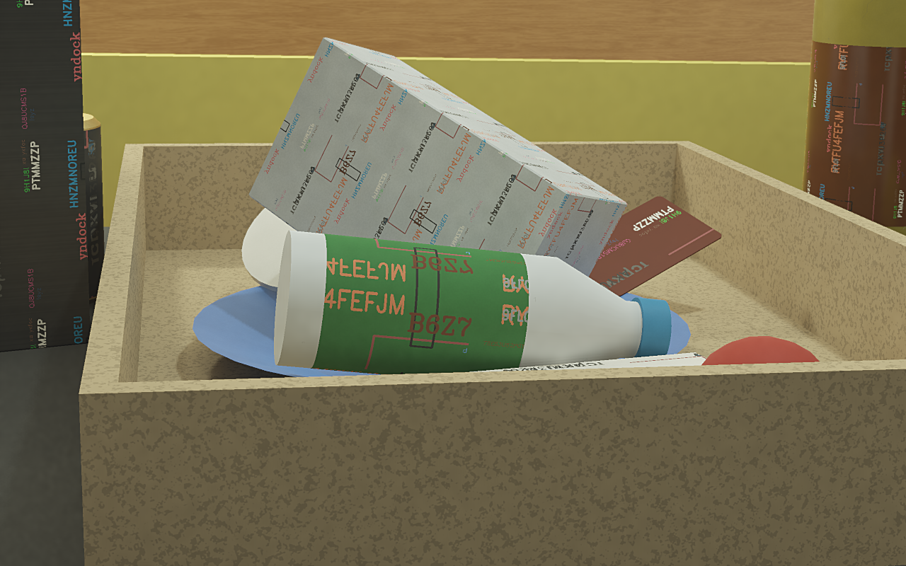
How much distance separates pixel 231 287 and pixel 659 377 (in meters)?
0.491

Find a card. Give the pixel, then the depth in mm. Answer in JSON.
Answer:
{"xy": [649, 245], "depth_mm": 950}

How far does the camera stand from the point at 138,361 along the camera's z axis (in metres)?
0.833

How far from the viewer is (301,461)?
0.548 m

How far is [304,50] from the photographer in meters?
4.041

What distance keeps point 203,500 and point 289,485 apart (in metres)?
0.029

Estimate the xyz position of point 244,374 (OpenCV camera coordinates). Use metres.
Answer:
(-0.105, 0.046, 0.817)

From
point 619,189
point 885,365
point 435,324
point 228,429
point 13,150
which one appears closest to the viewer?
point 228,429

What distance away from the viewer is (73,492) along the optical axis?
2.148 ft

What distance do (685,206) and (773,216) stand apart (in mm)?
170

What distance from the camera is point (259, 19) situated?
3.984 meters

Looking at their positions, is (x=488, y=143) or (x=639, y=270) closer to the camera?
(x=488, y=143)

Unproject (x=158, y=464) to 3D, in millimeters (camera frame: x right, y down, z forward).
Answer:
(-98, 60, 540)

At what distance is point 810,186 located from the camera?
1.074m

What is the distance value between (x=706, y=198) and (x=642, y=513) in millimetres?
555

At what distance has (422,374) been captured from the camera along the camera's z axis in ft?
1.839

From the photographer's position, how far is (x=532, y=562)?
1.873 ft

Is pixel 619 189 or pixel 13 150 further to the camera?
pixel 619 189
